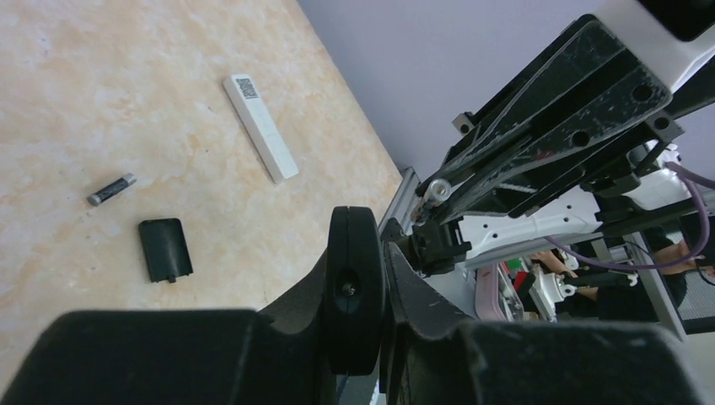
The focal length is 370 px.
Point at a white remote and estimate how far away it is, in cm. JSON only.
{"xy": [239, 86], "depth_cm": 46.7}
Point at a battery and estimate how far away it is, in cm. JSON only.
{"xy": [95, 198], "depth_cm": 30.0}
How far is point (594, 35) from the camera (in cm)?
17.7
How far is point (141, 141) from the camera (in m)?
0.357
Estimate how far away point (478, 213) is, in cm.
20.2
